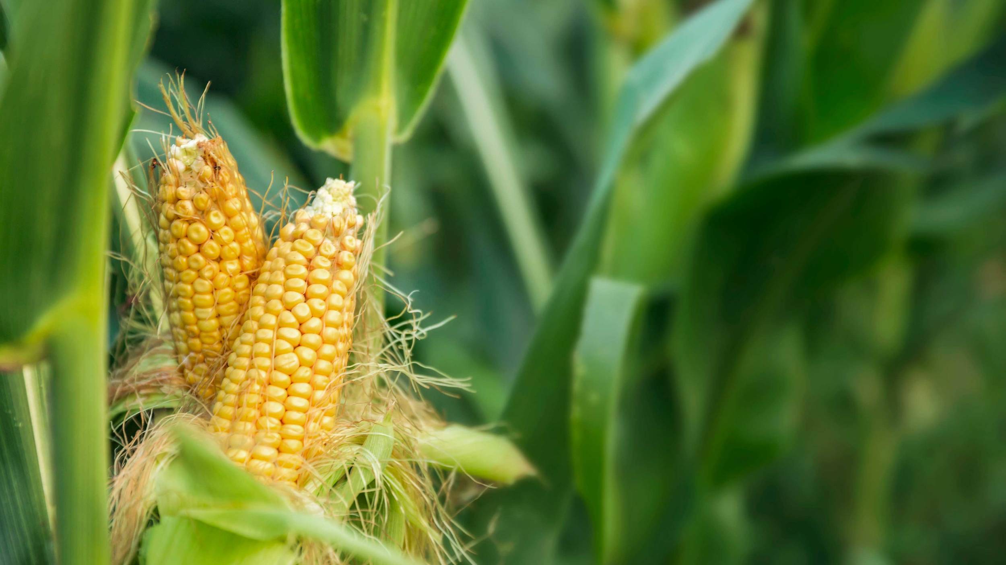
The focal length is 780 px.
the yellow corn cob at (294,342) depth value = 14.3 inches
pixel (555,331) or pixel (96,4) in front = pixel (96,4)
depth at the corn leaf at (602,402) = 18.2 inches
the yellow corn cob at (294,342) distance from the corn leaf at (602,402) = 7.5 inches
